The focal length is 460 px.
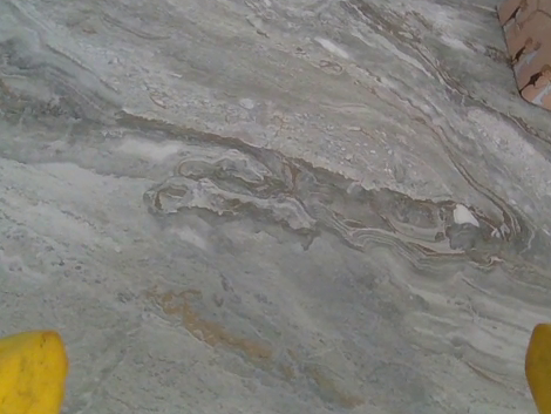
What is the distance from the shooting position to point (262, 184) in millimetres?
296

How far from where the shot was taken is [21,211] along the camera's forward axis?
0.790ft

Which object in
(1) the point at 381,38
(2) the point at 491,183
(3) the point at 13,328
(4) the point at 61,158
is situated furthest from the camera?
(1) the point at 381,38

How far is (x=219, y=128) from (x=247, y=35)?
4.13 inches

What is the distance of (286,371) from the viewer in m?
0.242

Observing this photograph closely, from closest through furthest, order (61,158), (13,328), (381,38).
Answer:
(13,328) → (61,158) → (381,38)

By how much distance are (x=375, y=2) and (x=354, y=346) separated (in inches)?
13.79

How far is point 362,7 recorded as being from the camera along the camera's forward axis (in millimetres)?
442

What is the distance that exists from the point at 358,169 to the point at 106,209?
0.171m

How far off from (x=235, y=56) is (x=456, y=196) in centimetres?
20.0

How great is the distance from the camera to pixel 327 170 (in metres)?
0.319

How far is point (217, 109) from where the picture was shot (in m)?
0.317

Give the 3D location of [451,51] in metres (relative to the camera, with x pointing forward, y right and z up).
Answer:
(0.452, 0.179, 0.158)

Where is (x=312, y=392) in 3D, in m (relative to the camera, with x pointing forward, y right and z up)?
(0.241, 0.019, -0.095)

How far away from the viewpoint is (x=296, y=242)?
283mm

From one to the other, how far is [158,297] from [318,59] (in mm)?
239

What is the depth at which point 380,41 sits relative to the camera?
1.377 ft

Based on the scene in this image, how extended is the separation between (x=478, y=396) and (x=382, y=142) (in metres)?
0.184

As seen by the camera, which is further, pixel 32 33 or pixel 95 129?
pixel 32 33

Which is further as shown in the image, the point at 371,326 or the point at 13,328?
the point at 371,326

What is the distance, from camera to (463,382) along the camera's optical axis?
26.9cm

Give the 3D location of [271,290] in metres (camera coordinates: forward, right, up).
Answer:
(0.262, -0.002, -0.046)

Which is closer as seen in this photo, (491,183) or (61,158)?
(61,158)
